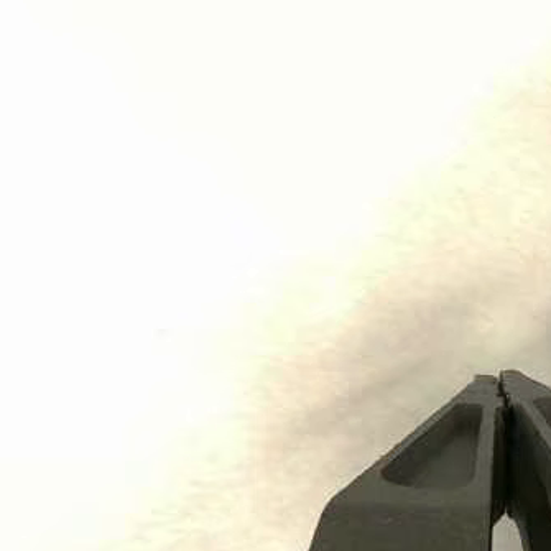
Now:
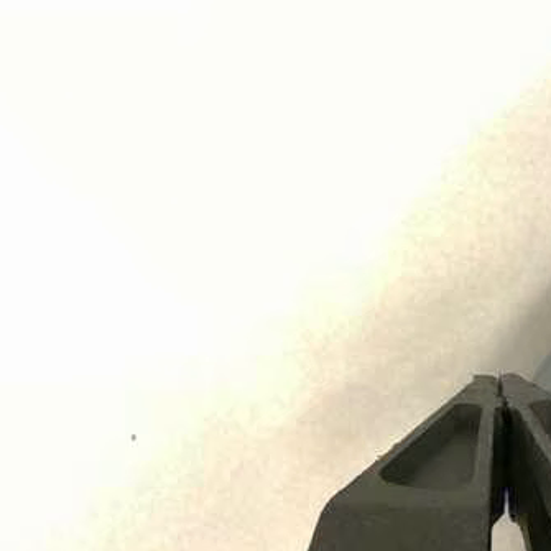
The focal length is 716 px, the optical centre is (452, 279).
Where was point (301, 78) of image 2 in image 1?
[281, 172]
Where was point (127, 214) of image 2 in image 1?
[49, 348]
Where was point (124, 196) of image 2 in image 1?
[45, 324]
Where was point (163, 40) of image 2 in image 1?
[101, 116]
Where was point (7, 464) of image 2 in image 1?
out of view
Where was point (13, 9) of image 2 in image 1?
out of view
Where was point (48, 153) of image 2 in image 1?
out of view
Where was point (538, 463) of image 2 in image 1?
on the gripper
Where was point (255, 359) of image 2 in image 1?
[213, 548]
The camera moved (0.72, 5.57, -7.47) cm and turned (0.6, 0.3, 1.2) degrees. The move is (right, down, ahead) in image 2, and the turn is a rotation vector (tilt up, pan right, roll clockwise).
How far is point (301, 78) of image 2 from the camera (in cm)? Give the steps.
Match in image 1: (281, 172)
Lens distortion: small
Corrected for the turn = (281, 172) rotated by (-0.6, -0.3, -1.2) degrees = (275, 183)
Parallax in y = 183 - 78 = 105 px
Pixels from centre = 183 - 279 = -96 px
Depth = (focal length * move down - pixels from centre * move ahead) / parallax = (716 * 5.57 - (-96) * (-7.47)) / 105 = (3988.12 - 717.12) / 105 = 3271 / 105 = 31.2 cm
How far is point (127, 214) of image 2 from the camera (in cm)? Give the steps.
Match in image 1: (49, 348)
Lens distortion: small
Corrected for the turn = (49, 348) rotated by (-0.6, -0.3, -1.2) degrees = (45, 364)
Parallax in y = 364 - 214 = 150 px
Pixels from centre = 364 - 279 = 85 px
Depth = (focal length * move down - pixels from centre * move ahead) / parallax = (716 * 5.57 - 85 * (-7.47)) / 150 = (3988.12 - (-634.95)) / 150 = 4623.07 / 150 = 30.8 cm
